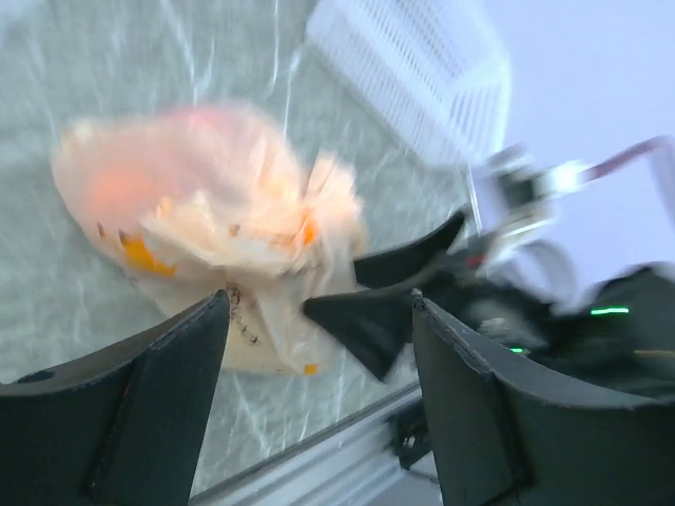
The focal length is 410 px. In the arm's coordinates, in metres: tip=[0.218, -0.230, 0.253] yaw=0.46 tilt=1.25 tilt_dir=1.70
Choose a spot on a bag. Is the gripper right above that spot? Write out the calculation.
Bag: at (197, 199)
Where the gripper would land: (115, 328)
Error right in the picture: about 0.005 m
Error up in the picture: about 0.076 m
Picture right, in the arm's axes = (cos(yaw), sin(yaw)) = (cos(0.46), sin(0.46)) = (0.896, 0.444)
Picture up, in the arm's axes = (-sin(yaw), cos(yaw)) = (-0.444, 0.896)
Move = error right * picture right + error up * picture up = 0.005 * (0.896, 0.444) + 0.076 * (-0.444, 0.896) = (-0.029, 0.070) m
New position = tip + move = (0.218, -0.230) + (-0.029, 0.070) = (0.189, -0.160) m
Distance to move = sqrt((-0.029)^2 + 0.070^2) = 0.076 m
Lined up (within 0.02 m)? 0.076 >= 0.02, so no
